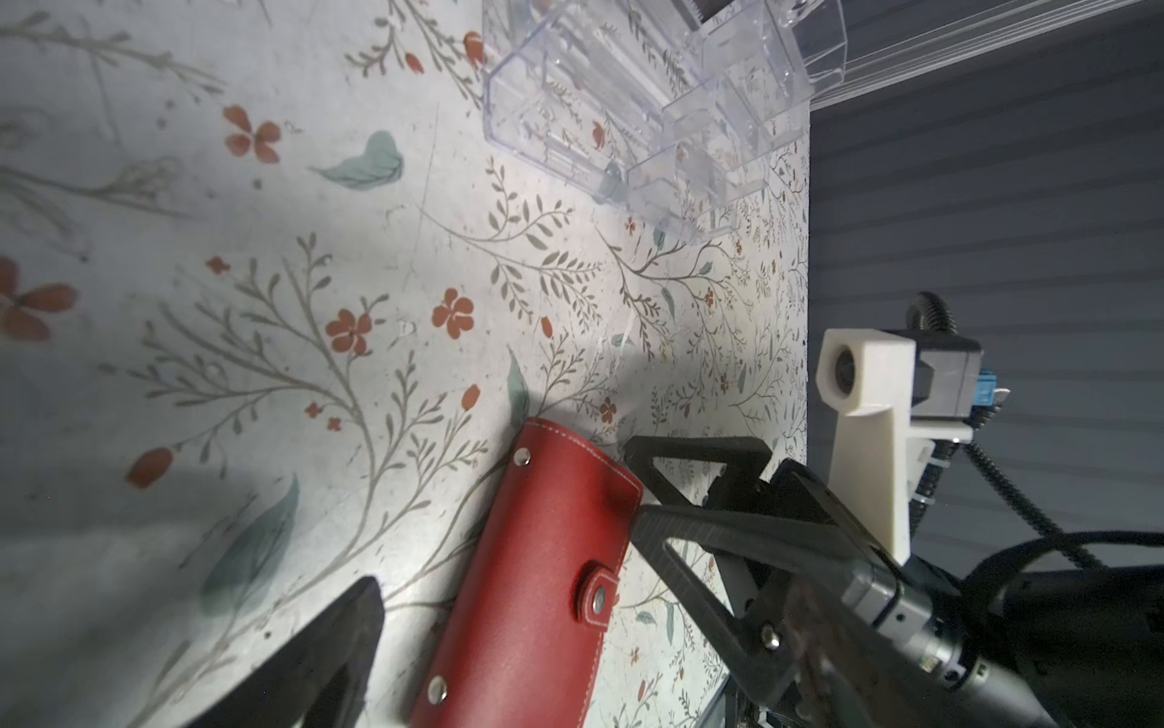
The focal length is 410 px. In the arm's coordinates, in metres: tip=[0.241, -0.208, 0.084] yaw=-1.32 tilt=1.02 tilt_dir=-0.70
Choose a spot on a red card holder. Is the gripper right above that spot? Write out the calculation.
Red card holder: pixel (515, 663)
Spot straight below the gripper: (419, 532)
Gap right in the picture: about 0.020 m
Gap up in the picture: about -0.041 m
Picture right, in the arm's axes = (cos(yaw), sin(yaw)) = (cos(-1.32), sin(-1.32)) = (0.248, -0.969)
Picture up, in the arm's axes = (-sin(yaw), cos(yaw)) = (0.969, 0.248)
Move = gap right * picture right + gap up * picture up = 0.020 * (0.248, -0.969) + (-0.041) * (0.969, 0.248) = (-0.035, -0.030) m
Target = tip + move = (0.241, -0.208) + (-0.035, -0.030) = (0.206, -0.238) m
Distance to move = sqrt((-0.035)^2 + (-0.030)^2) = 0.046 m
Lined up (within 0.02 m)? 0.046 >= 0.02, so no
